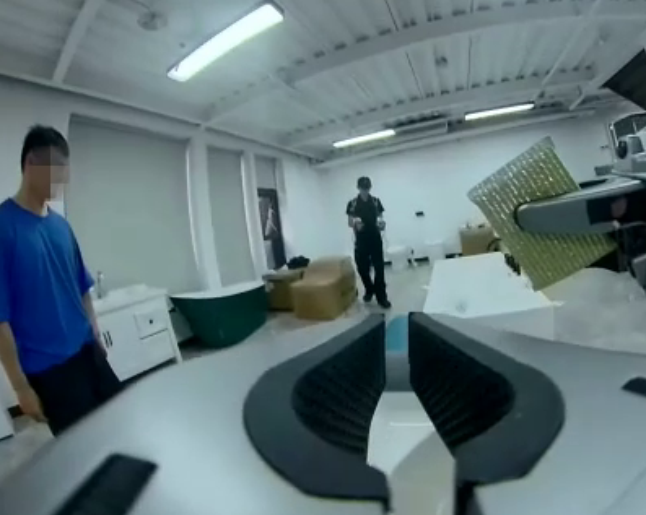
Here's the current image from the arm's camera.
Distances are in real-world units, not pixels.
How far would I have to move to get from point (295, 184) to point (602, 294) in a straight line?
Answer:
Roughly 5.13m.
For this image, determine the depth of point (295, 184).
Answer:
Roughly 4.90m.
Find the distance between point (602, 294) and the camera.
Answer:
Roughly 1.50m.
